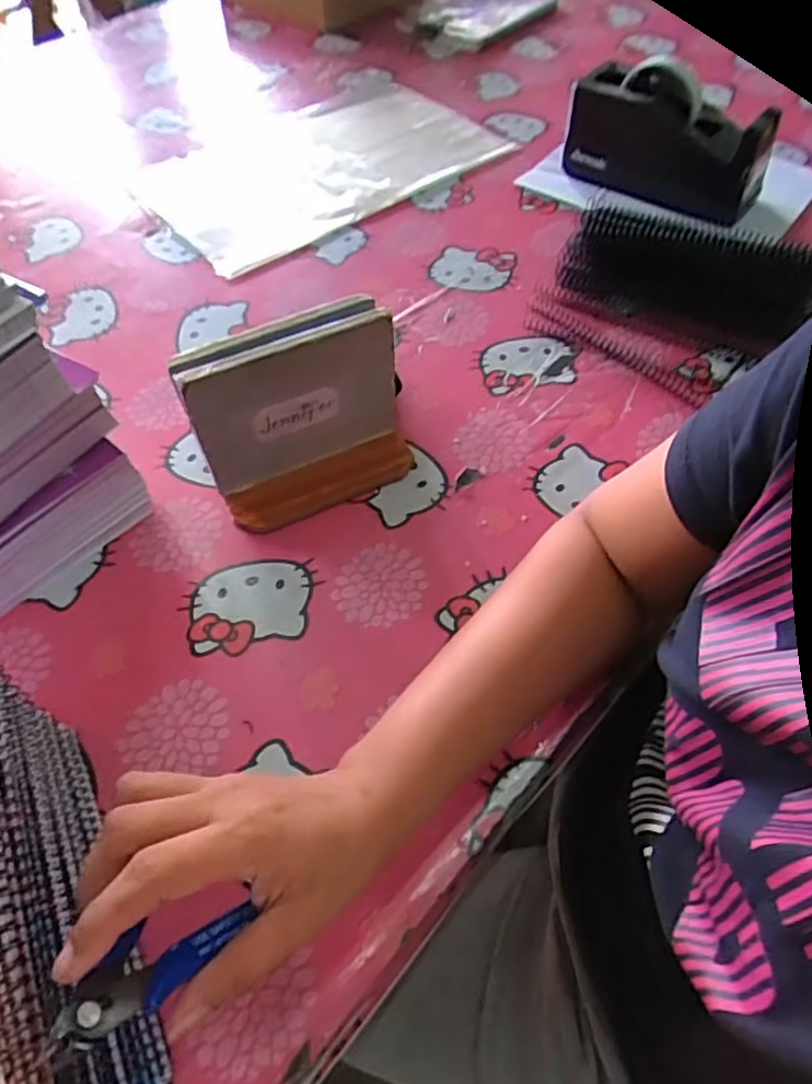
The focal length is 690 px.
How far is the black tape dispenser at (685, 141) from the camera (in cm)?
69.9
